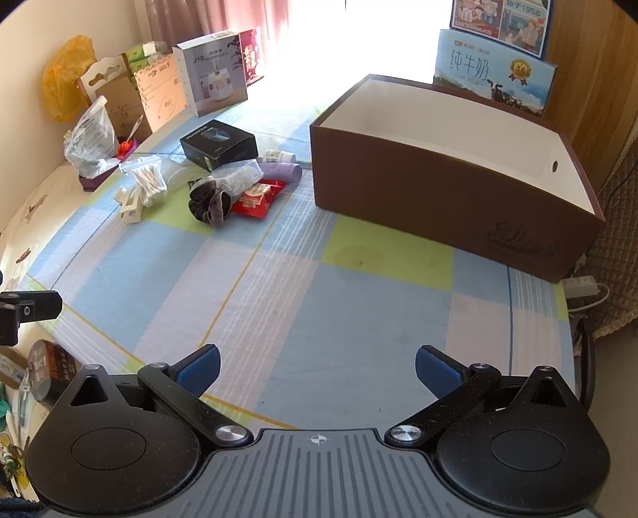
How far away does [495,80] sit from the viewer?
0.449 m

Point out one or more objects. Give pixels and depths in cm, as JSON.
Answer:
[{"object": "lilac tube", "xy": [285, 171], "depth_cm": 39.6}]

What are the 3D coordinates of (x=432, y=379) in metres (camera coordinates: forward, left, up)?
(0.113, -0.048, -0.043)

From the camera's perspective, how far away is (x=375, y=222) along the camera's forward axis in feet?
1.171

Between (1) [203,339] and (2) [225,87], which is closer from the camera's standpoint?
(1) [203,339]

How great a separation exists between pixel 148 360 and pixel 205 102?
58.0cm

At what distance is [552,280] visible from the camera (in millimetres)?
290

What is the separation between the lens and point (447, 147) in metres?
0.460

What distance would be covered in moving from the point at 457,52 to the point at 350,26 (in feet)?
4.027

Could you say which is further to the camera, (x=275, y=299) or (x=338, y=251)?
(x=338, y=251)

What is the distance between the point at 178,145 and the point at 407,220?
47.0 cm

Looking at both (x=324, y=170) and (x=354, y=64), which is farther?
(x=354, y=64)

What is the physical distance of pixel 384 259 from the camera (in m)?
0.327

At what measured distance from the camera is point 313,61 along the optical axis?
1394 mm

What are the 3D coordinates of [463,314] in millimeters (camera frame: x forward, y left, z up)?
(281, -151, -39)

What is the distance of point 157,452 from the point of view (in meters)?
0.046

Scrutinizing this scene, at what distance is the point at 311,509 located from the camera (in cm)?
3.8

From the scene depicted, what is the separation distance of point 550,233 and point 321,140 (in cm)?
26.8
